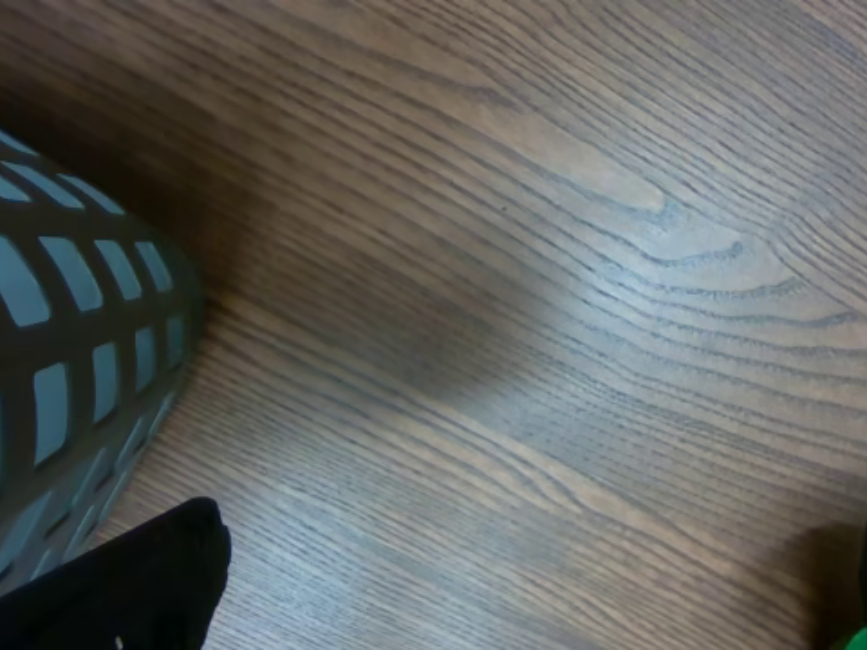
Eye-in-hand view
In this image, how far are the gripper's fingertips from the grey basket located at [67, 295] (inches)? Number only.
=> 4.5
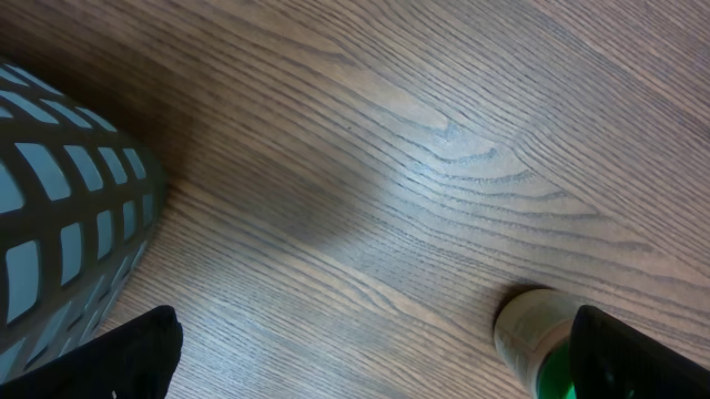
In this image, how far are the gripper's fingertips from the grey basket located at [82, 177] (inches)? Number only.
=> 4.5
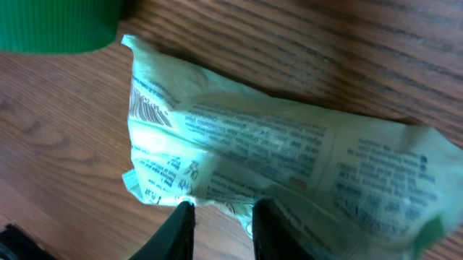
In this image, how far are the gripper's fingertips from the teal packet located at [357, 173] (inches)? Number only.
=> 2.0
